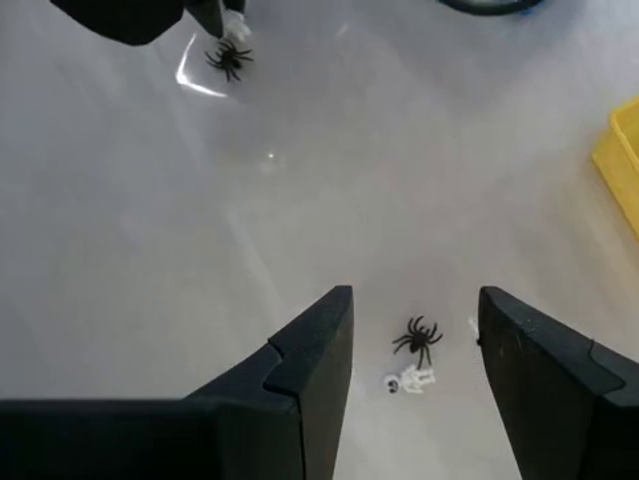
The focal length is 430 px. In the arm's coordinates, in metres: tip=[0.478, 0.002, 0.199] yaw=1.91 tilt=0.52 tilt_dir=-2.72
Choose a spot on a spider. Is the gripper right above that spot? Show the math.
Spider: pixel (418, 339)
Going straight down, the gripper lands at: (413, 308)
Error right in the image ≈ 0.003 m
Error up in the image ≈ -0.021 m
Image right, in the arm's axes = (cos(yaw), sin(yaw)) = (cos(1.91), sin(1.91)) = (-0.333, 0.943)
Image up, in the arm's axes = (-sin(yaw), cos(yaw)) = (-0.943, -0.333)
Move = error right * image right + error up * image up = 0.003 * (-0.333, 0.943) + (-0.021) * (-0.943, -0.333) = (0.019, 0.010) m
Goal = tip + move = (0.478, 0.002) + (0.019, 0.010) = (0.497, 0.012) m
Length of the move = sqrt(0.019^2 + 0.010^2) = 0.021 m
Lined up (within 0.02 m)? 0.021 >= 0.02, so no
